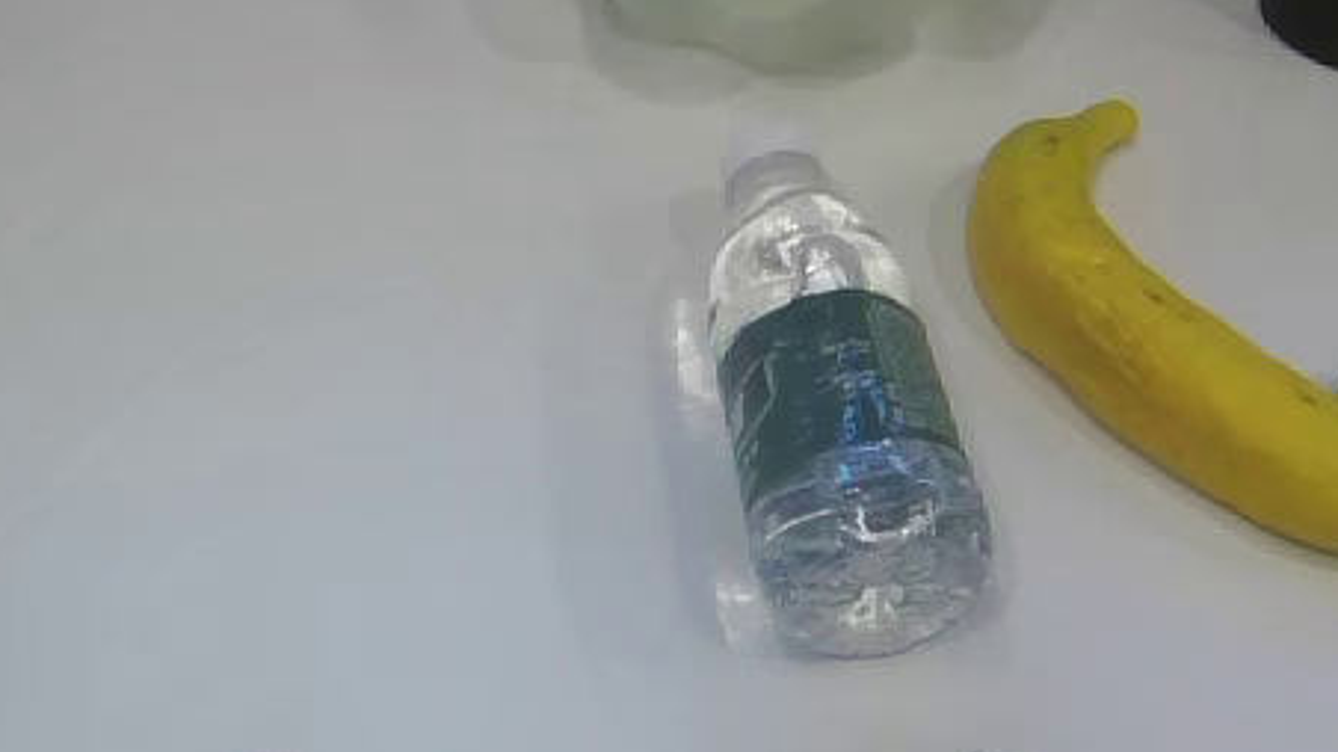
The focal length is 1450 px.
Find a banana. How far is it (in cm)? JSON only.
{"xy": [1286, 448], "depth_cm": 38.5}
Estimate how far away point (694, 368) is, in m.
0.46
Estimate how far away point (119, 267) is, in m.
0.50
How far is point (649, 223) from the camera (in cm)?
49.9
